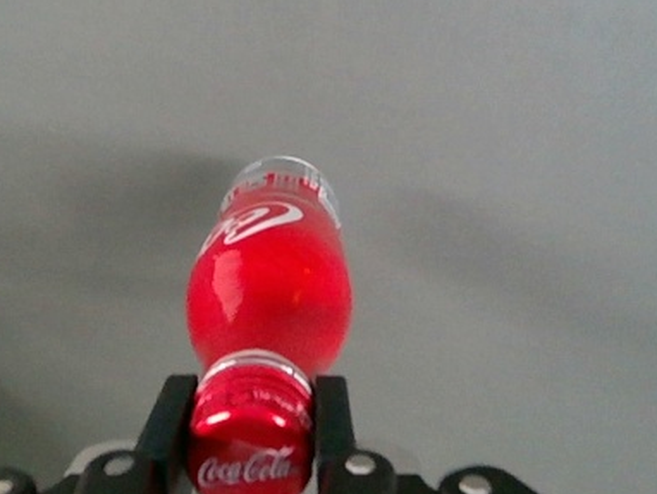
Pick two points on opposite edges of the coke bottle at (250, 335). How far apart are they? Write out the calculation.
Real size: about 4.6 cm
Opposite edges: (190, 335), (346, 335)
Size in the image = 346 - 190 = 156 px
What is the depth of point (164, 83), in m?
0.432
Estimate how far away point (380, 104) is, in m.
0.428
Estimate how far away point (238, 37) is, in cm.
42.1
